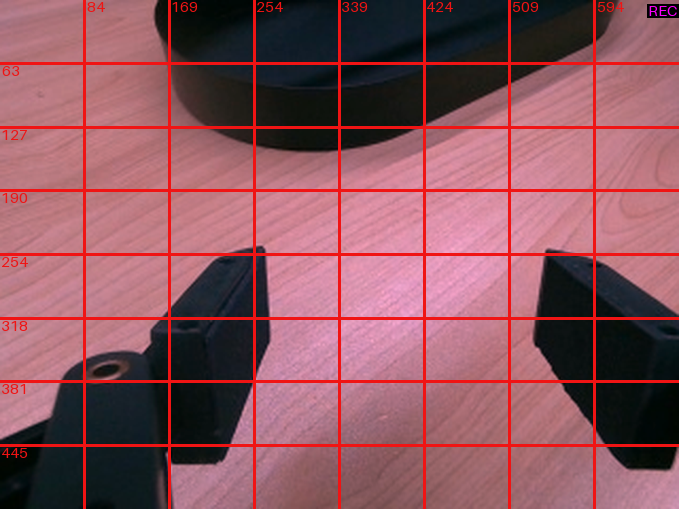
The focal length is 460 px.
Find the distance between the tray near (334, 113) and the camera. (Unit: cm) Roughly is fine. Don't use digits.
nineteen centimetres
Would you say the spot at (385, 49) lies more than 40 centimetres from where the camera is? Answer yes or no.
no
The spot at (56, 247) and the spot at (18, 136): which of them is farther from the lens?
the spot at (18, 136)
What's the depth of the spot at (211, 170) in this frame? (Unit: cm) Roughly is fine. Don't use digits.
twenty centimetres
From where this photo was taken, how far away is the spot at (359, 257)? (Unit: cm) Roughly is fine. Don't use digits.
seventeen centimetres
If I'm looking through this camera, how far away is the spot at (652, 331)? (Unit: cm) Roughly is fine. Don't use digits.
six centimetres
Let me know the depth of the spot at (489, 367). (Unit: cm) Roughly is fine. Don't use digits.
fourteen centimetres
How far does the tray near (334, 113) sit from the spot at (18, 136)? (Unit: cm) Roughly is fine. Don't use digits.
fourteen centimetres
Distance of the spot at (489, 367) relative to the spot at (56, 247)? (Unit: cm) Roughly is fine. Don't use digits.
sixteen centimetres
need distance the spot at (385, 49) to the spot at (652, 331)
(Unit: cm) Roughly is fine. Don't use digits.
twenty-three centimetres
